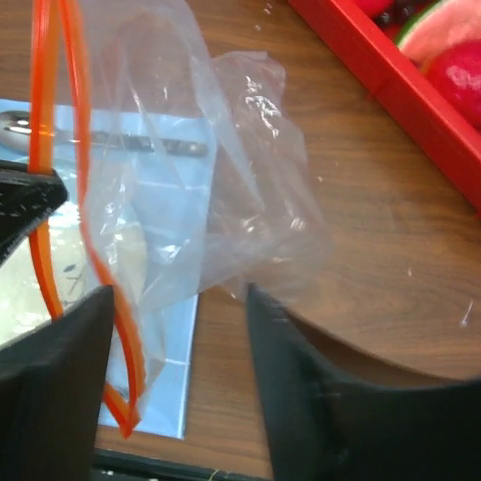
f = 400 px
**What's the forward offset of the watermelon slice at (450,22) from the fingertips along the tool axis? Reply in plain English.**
Moving straight along its axis, the tool tip reaches the level of the watermelon slice at (450,22) after 28.8 cm.

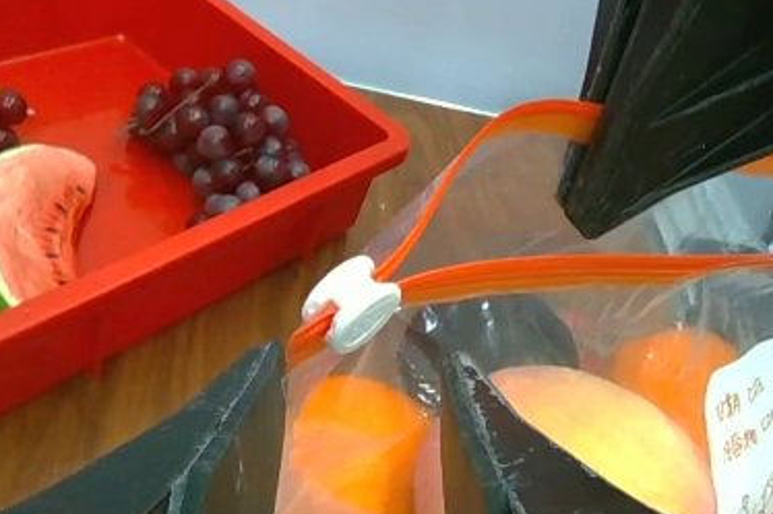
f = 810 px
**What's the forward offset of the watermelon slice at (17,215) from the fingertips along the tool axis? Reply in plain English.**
Moving straight along its axis, the tool tip reaches the level of the watermelon slice at (17,215) after 20.1 cm.

